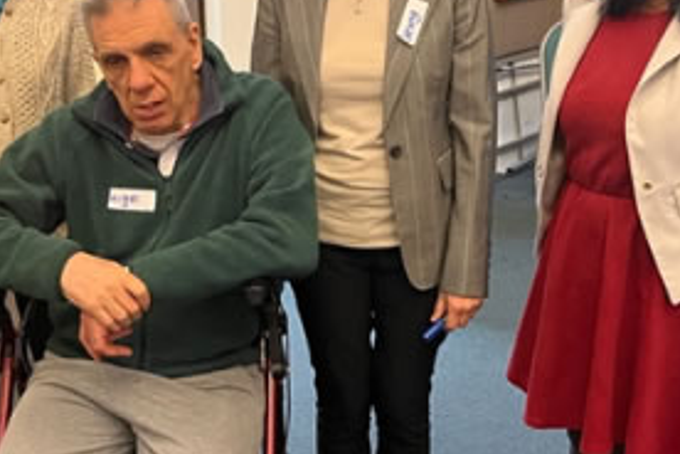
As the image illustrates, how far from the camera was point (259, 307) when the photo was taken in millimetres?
1977

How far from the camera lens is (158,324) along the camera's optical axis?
1987 millimetres

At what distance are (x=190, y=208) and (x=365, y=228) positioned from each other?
32 cm

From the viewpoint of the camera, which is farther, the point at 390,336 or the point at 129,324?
the point at 390,336

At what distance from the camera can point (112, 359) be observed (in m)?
2.02

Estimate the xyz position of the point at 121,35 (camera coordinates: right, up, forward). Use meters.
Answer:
(-0.34, 0.30, 1.89)

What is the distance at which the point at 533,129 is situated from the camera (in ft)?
21.0

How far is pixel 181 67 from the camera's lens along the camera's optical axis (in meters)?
1.95

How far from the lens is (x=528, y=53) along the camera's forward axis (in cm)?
651

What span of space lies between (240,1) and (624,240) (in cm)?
323

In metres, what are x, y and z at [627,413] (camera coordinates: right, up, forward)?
(0.49, -0.32, 2.04)

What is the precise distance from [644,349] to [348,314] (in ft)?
1.74

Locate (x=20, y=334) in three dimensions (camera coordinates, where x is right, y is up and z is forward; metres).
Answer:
(-0.58, -0.19, 2.17)

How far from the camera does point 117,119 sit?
2010 mm

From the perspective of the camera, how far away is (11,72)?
2265 millimetres

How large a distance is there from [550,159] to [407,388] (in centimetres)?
50

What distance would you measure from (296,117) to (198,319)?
376 millimetres

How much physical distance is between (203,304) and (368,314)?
1.14 ft

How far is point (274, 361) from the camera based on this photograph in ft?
6.30
